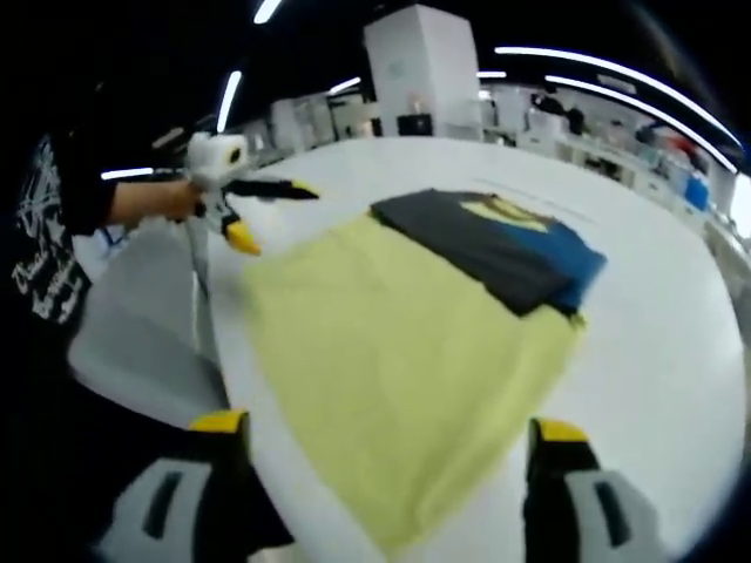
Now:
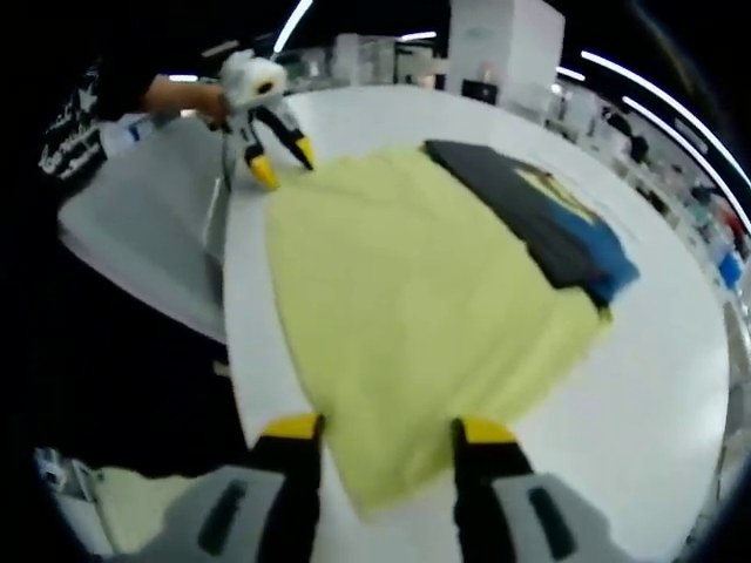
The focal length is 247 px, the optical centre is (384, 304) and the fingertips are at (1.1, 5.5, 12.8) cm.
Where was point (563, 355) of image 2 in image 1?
[541, 379]
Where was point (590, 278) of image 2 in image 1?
[554, 290]
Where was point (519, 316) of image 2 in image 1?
[488, 358]
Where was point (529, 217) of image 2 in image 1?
[483, 253]
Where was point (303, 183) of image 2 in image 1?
[268, 281]
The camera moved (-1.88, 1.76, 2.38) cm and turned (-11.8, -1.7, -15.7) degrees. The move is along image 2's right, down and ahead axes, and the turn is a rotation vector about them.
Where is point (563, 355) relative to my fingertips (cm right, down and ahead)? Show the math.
In image 1: (541, 379)
Lens distortion: too large to triangulate
Estimated depth: about 13.6 cm
Right of the camera: about 12.5 cm
Down from the camera: about 3.6 cm
From the fingertips = (right, down, depth) - fingertips = (12.5, 3.6, 13.6) - (1.1, 5.5, 12.8) = (11.4, -1.9, 0.8) cm
Would closing now pinch that exact spot? no
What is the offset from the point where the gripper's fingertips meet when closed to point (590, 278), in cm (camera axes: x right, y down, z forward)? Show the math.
In image 1: (554, 290)
Lens distortion: too large to triangulate
Estimated depth: about 17.3 cm
Right of the camera: about 19.6 cm
Down from the camera: about -2.5 cm
From the fingertips = (right, down, depth) - fingertips = (19.6, -2.5, 17.3) - (1.1, 5.5, 12.8) = (18.5, -8.0, 4.5) cm
Would closing now pinch that exact spot? no
